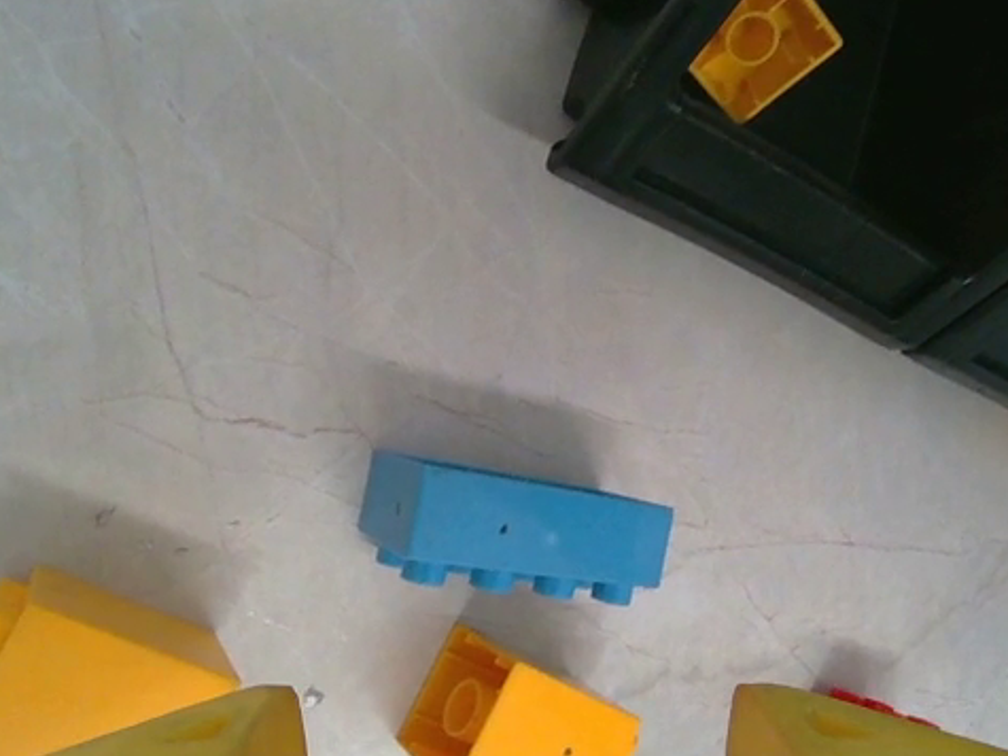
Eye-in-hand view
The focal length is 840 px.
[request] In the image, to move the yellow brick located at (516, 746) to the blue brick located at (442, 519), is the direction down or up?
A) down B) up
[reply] B
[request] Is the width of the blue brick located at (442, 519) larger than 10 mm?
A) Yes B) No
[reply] A
